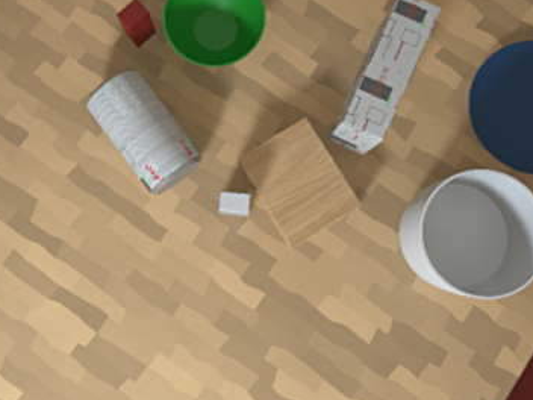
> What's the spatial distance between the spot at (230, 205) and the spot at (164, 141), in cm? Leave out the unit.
9
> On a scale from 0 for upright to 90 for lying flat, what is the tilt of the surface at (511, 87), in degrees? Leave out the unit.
90
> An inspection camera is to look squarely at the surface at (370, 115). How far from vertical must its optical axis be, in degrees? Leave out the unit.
0
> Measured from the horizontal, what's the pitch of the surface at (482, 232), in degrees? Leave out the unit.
0
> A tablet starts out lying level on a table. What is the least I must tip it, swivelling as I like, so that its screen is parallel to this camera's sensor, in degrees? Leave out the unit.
5
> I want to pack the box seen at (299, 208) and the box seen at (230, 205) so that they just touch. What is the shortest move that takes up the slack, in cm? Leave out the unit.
1
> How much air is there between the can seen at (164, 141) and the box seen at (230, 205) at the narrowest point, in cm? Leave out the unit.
4
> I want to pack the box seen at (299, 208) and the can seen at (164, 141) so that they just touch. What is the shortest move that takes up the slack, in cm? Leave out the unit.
4
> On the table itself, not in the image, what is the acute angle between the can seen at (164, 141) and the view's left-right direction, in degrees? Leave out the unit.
53
